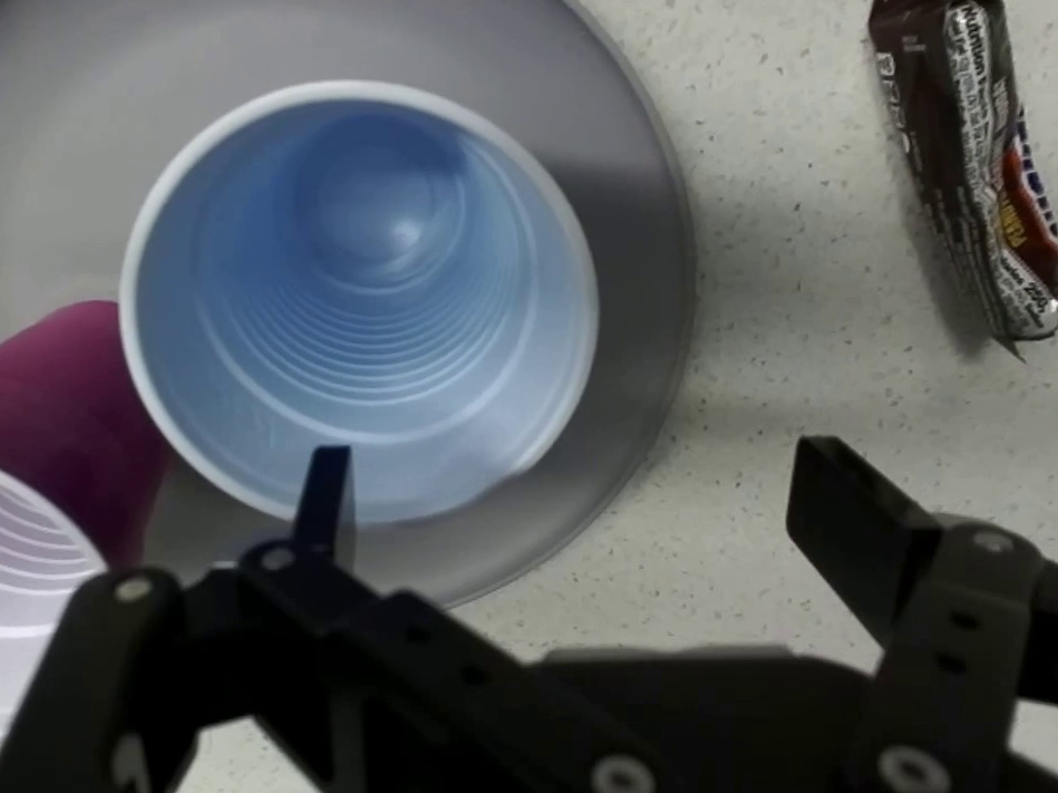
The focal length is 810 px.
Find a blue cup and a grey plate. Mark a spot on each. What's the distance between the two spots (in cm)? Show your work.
Blue cup: pixel (360, 278), depth ≈ 27.5 cm
Grey plate: pixel (78, 77), depth ≈ 24.6 cm
Offset in the image plane ≈ 10.1 cm
Depth offset = 27.5 − 24.6 = 2.9 cm
Distance = √(offset in the image plane² + depth offset²) = √(10.1² + 2.9²) = 10.5 cm
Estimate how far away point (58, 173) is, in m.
0.260
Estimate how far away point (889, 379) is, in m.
0.305
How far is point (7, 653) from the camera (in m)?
0.228
